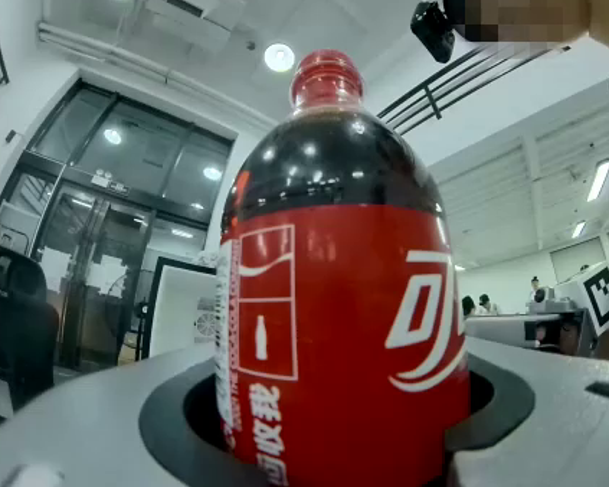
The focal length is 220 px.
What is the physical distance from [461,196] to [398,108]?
1445 mm

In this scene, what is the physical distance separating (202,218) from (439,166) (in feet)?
11.415

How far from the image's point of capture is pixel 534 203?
217.8 centimetres

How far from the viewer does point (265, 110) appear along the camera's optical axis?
12.502ft

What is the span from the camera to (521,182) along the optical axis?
1895mm

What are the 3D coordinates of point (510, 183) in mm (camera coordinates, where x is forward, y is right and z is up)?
(1968, 2634, 764)

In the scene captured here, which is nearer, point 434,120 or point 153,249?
point 434,120

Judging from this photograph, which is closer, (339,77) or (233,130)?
(339,77)

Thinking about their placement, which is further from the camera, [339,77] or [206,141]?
[206,141]

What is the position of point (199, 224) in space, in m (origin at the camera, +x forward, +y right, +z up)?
(3.491, -1.732, 0.302)

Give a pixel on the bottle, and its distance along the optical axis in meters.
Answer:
[339,296], 0.052 meters

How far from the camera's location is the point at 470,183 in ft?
6.963

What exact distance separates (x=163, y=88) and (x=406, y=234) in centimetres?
482.0

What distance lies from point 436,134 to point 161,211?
12.657 ft

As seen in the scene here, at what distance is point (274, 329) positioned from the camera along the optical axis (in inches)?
2.23

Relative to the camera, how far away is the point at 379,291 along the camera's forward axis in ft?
0.168

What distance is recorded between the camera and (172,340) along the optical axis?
0.740 meters

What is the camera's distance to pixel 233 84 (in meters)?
3.333
